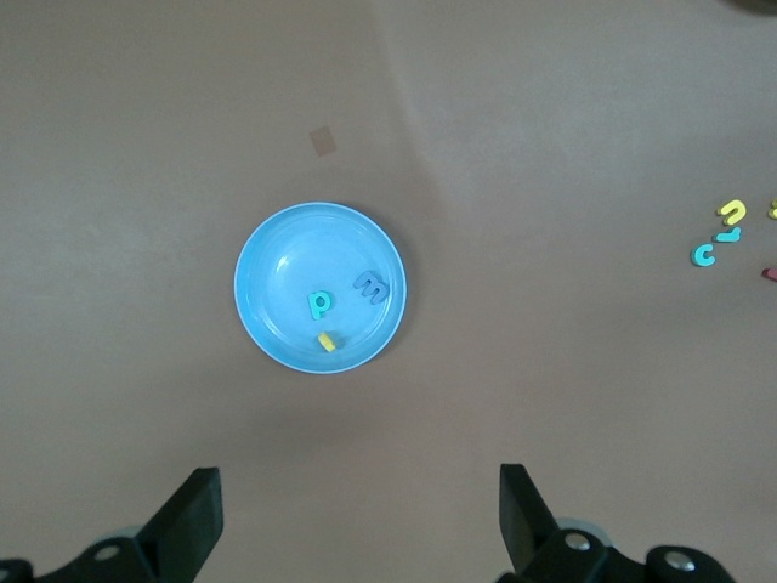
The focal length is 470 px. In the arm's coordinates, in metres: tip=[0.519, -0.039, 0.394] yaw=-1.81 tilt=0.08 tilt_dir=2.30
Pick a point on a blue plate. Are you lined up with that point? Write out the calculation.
Blue plate: pixel (273, 261)
Spot straight below the gripper: (399, 298)
Gap right in the picture ≈ -0.147 m
Gap up in the picture ≈ 0.043 m
Picture right, in the arm's axes = (cos(yaw), sin(yaw)) = (cos(-1.81), sin(-1.81)) = (-0.237, -0.972)
Picture up, in the arm's axes = (-sin(yaw), cos(yaw)) = (0.972, -0.237)
Move = gap right * picture right + gap up * picture up = -0.147 * (-0.237, -0.972) + 0.043 * (0.972, -0.237) = (0.077, 0.133) m
New position = tip + move = (0.519, -0.039) + (0.077, 0.133) = (0.596, 0.094) m
Distance to move = sqrt(0.077^2 + 0.133^2) = 0.154 m
Lined up (within 0.02 m)? 0.154 >= 0.02, so no
